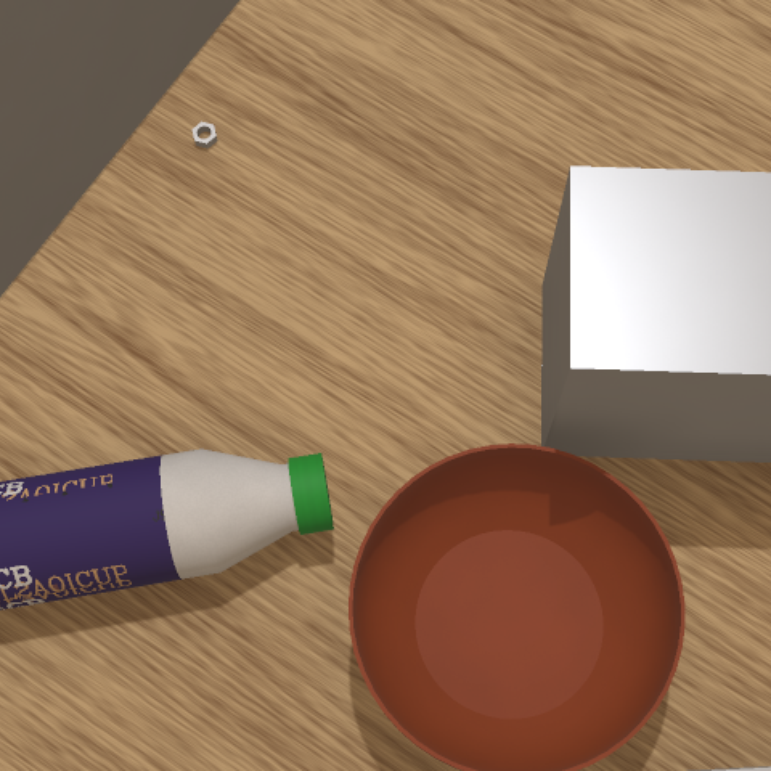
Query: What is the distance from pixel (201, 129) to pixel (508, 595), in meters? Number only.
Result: 0.243
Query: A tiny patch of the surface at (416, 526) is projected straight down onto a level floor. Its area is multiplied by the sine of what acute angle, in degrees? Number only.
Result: 39
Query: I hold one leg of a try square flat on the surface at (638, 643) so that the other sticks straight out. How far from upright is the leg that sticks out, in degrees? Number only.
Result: 48
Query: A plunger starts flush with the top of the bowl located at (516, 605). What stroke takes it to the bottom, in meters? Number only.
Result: 0.040
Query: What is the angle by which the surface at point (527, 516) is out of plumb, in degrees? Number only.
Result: 53
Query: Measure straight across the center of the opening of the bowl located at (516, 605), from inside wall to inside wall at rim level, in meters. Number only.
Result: 0.118
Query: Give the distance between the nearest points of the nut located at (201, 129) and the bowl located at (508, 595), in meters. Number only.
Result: 0.186
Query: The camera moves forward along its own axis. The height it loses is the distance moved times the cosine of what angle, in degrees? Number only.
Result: 18
